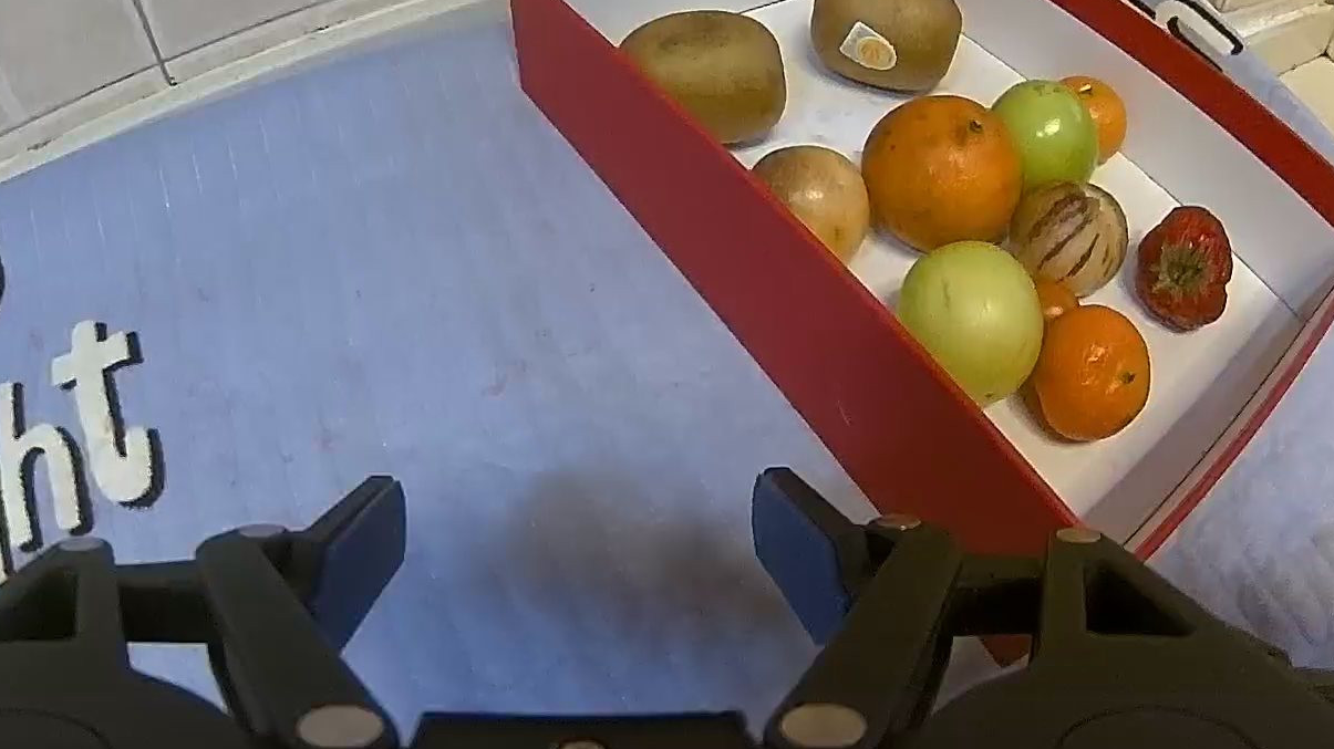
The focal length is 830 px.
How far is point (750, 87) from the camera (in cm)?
28.9
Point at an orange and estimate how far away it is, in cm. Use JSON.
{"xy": [942, 167], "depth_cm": 24.3}
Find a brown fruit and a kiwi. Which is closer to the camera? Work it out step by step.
Brown fruit: at (813, 181), depth ~ 25.1 cm
Kiwi: at (715, 62), depth ~ 28.6 cm
Compare the depths: 25.1 < 28.6
Answer: brown fruit
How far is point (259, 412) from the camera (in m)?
0.250
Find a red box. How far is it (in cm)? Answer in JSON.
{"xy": [949, 461], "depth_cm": 17.5}
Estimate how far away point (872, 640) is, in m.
0.071
